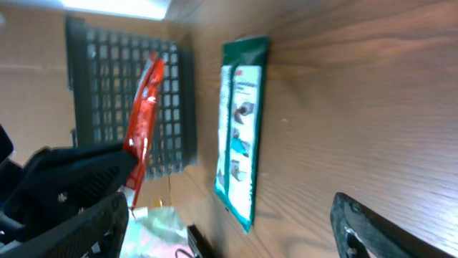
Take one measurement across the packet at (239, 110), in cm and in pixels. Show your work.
True size ≈ 29.4 cm
Edges: (231, 211), (246, 39)
Size in the image = √((246 − 231)² + (211 − 39)²) = 173 px
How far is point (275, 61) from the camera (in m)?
0.297
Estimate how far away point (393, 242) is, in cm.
6.7
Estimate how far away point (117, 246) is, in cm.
9.2
